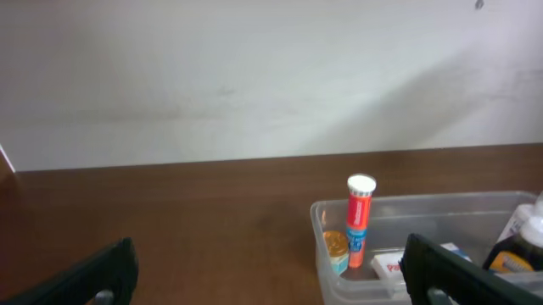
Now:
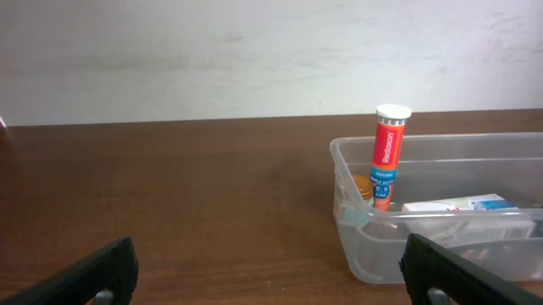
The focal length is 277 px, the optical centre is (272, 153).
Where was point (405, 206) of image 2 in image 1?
[375, 258]
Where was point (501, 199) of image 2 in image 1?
[456, 249]
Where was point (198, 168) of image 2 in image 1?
[196, 216]
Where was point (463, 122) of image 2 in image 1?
[437, 161]
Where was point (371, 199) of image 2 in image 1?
[346, 254]
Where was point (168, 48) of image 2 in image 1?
[166, 101]
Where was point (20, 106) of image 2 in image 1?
[28, 153]
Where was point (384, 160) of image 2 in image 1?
[356, 223]
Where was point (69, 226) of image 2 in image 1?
hidden
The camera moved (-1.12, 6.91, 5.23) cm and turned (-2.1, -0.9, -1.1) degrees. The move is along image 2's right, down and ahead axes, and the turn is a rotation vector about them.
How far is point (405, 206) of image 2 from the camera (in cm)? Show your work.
Match in image 1: (375, 258)
Lens distortion: small
Without the rotation = (375, 258) rotated by (2.1, 0.9, 1.1) degrees = (377, 249)
Shift in y = 249 − 206 = 43 px
Pixels from centre = 249 − 153 = 96 px
Depth = (focal length × move down − pixels from centre × move ahead) ÷ shift = (277 × 6.91 − 96 × 5.23) ÷ 43 = (1914.07 − 502.08) ÷ 43 = 1411.99 ÷ 43 = 32.8 cm
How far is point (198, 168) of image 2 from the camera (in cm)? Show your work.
Match in image 1: (196, 216)
Lens distortion: small
Without the rotation = (196, 216) rotated by (2.1, 0.9, 1.1) degrees = (200, 204)
Shift in y = 204 − 168 = 36 px
Pixels from centre = 204 − 153 = 51 px
Depth = (focal length × move down − pixels from centre × move ahead) ÷ shift = (277 × 6.91 − 51 × 5.23) ÷ 36 = (1914.07 − 266.73) ÷ 36 = 1647.34 ÷ 36 = 45.8 cm
